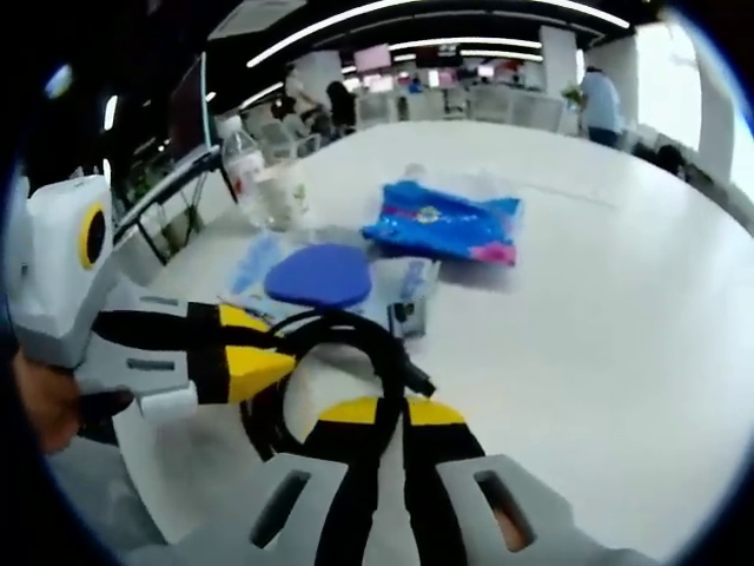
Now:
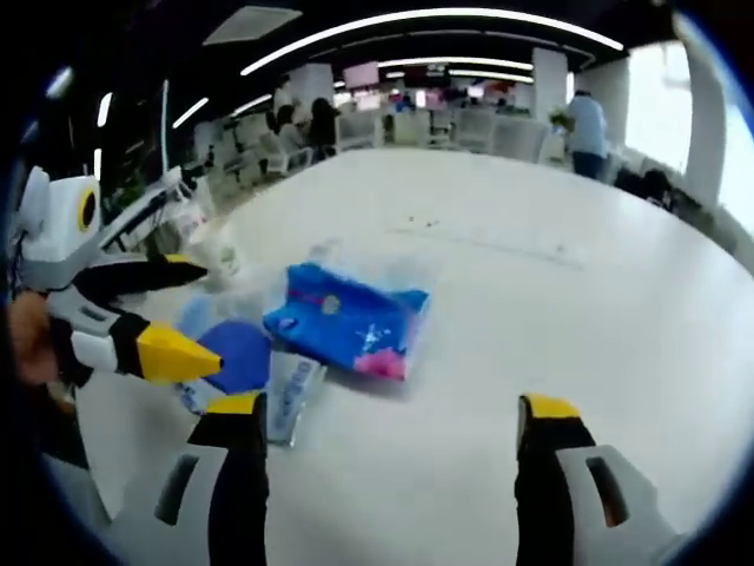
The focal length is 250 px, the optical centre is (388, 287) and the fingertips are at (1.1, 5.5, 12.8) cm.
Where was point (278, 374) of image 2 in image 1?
[386, 277]
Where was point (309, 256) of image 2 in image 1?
[403, 176]
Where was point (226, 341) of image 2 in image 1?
[313, 262]
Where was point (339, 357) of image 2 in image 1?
[454, 249]
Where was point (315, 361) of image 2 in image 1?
[426, 258]
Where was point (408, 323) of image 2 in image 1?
[506, 224]
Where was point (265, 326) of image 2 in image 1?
[365, 236]
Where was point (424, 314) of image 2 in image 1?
[520, 217]
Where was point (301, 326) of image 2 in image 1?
[403, 233]
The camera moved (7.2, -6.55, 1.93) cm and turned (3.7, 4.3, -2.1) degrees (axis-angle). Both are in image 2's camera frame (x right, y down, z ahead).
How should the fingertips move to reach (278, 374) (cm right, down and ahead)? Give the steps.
In image 1: (386, 277)
Lens distortion: too large to triangulate
Estimated depth ≈ 17.9 cm
Right of the camera ≈ -8.9 cm
Down from the camera ≈ 7.1 cm
Offset = (right, down, depth) − fingertips = (-8.9, 7.1, 17.9) − (1.1, 5.5, 12.8) = (-10.0, 1.6, 5.1) cm
Is that point where the fingertips would close? no
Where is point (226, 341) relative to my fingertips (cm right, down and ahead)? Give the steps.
In image 1: (313, 262)
Lens distortion: too large to triangulate
Estimated depth ≈ 20.5 cm
Right of the camera ≈ -16.0 cm
Down from the camera ≈ 5.4 cm
Offset = (right, down, depth) − fingertips = (-16.0, 5.4, 20.5) − (1.1, 5.5, 12.8) = (-17.1, -0.1, 7.7) cm
Is that point where the fingertips would close? no
